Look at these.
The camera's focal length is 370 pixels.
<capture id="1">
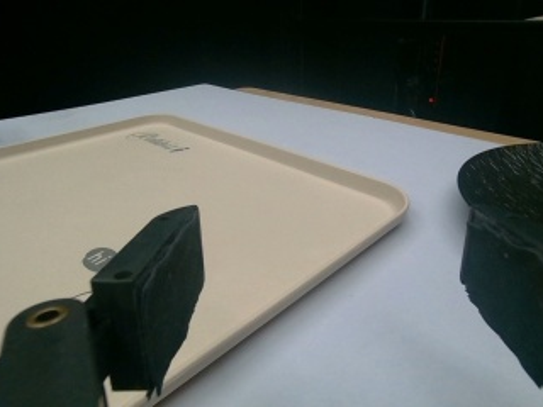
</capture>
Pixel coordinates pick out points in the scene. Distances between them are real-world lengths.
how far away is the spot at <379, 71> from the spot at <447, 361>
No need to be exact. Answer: 150 cm
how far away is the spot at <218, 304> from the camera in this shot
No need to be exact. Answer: Close to 18 cm.
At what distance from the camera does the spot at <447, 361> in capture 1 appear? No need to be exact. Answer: Depth: 15 cm.
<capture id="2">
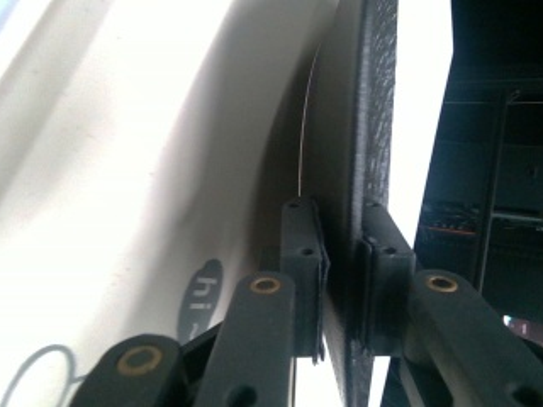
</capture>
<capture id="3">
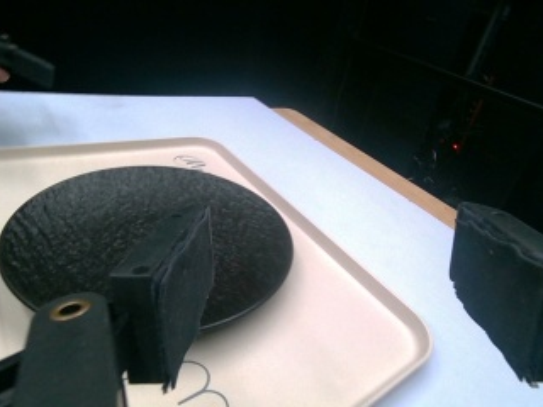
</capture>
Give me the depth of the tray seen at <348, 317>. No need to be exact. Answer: Looks like 28 cm.
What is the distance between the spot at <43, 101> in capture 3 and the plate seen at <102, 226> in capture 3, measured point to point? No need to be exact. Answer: I'd say 33 cm.
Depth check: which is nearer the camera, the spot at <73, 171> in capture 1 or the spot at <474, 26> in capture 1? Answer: It looks like the spot at <73, 171> in capture 1 is nearer.
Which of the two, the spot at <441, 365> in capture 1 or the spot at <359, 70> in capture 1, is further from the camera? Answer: the spot at <359, 70> in capture 1
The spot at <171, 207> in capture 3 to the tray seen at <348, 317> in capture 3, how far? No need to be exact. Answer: About 19 cm.
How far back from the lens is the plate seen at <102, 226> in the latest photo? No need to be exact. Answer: Looks like 31 cm.
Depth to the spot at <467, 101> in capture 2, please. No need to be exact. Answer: About 134 cm.
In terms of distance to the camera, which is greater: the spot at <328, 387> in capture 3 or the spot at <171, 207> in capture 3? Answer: That's the spot at <171, 207> in capture 3.
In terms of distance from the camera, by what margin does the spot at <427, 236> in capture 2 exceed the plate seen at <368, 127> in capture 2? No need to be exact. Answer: About 172 cm further away.
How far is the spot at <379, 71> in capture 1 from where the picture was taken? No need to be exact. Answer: It's 147 cm away.
